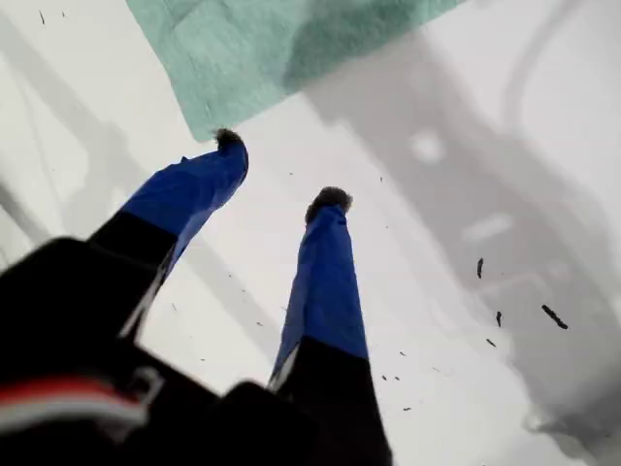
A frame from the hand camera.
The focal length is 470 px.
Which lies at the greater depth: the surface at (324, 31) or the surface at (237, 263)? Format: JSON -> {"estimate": "surface at (237, 263)"}
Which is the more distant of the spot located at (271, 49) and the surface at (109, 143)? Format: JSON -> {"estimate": "surface at (109, 143)"}
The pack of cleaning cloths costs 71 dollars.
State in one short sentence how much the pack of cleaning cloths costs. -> The pack of cleaning cloths costs 71 dollars.
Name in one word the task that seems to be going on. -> Cleaning
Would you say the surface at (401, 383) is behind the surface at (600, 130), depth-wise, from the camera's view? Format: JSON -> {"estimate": true}
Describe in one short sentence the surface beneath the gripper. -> It is a plain white surface with shadows and reflections on it.
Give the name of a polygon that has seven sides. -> A heptagon
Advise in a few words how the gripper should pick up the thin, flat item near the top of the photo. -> Pinch an edge and lift gently.
